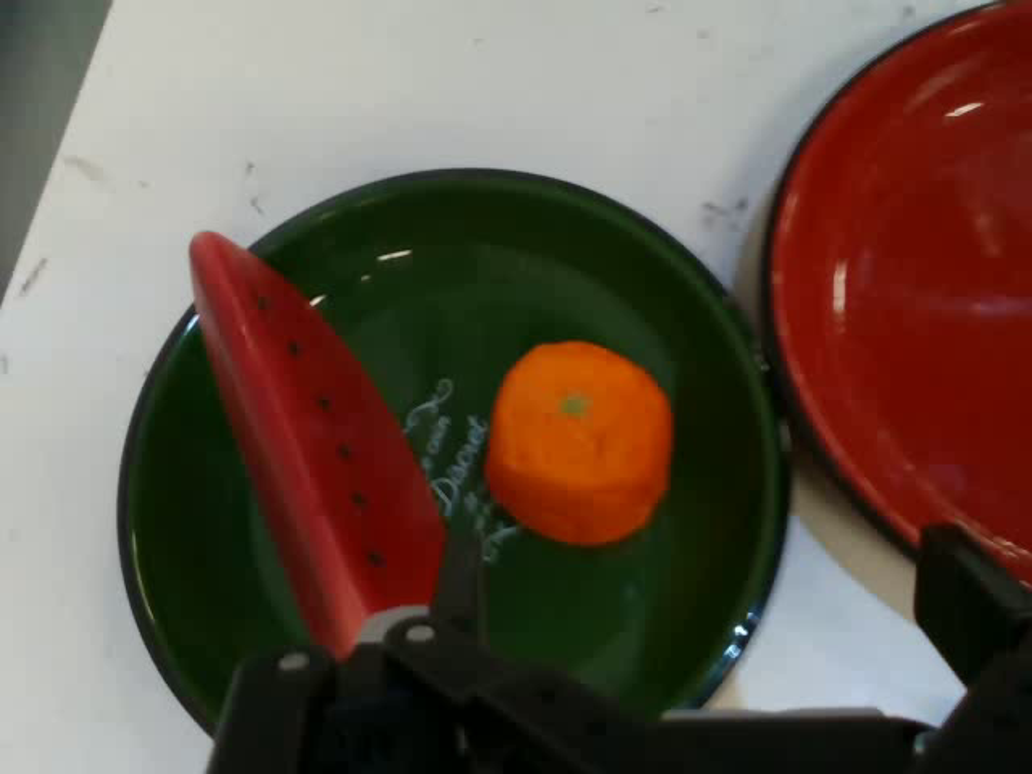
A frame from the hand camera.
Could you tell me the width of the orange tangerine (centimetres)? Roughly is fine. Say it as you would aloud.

Six centimetres.

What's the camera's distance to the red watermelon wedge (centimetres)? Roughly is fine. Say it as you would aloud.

Twenty-seven centimetres.

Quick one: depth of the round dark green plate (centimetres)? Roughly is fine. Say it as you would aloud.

Thirty-two centimetres.

